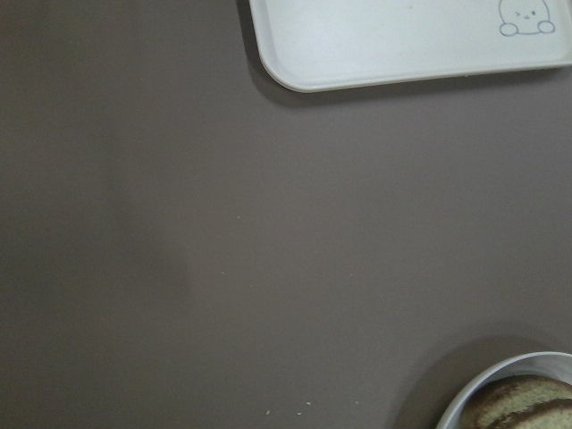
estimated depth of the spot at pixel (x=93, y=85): 279 mm
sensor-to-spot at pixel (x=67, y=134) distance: 271 mm
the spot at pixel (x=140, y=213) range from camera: 275 mm
